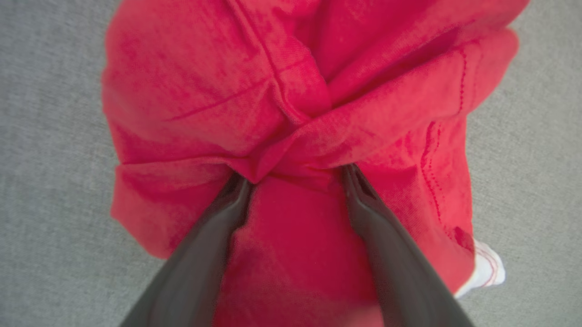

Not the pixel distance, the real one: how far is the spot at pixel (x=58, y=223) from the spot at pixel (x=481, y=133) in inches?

It comes to 8.4 in.

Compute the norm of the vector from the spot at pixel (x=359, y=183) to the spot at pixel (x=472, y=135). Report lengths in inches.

I'd say 3.2 in.

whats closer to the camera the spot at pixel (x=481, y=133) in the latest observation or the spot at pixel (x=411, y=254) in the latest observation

The spot at pixel (x=411, y=254) in the latest observation is closest.

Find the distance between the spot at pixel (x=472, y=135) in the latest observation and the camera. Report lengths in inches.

Looks like 4.7 in.

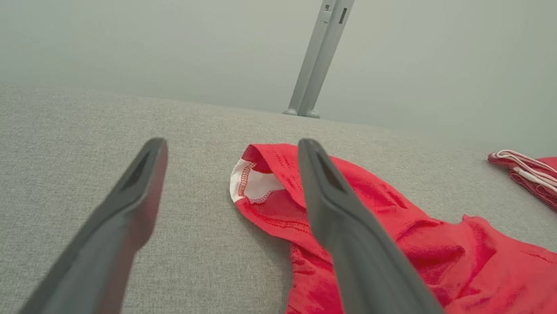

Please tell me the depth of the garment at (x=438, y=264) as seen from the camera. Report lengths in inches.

Estimated at 10.0 in.

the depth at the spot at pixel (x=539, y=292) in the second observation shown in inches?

The spot at pixel (x=539, y=292) in the second observation shown sits about 10.7 in away.

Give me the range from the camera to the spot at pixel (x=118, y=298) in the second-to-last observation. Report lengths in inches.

Approximately 4.0 in.

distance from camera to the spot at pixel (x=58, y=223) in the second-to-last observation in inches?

The camera is 3.6 in from the spot at pixel (x=58, y=223) in the second-to-last observation.

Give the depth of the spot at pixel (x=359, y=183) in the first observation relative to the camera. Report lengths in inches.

3.6 in or so.

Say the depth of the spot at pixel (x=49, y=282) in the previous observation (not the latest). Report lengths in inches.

3.7 in from the camera.

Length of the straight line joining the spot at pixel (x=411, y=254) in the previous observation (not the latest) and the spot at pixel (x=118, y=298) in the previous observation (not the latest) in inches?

My estimate is 5.1 in.

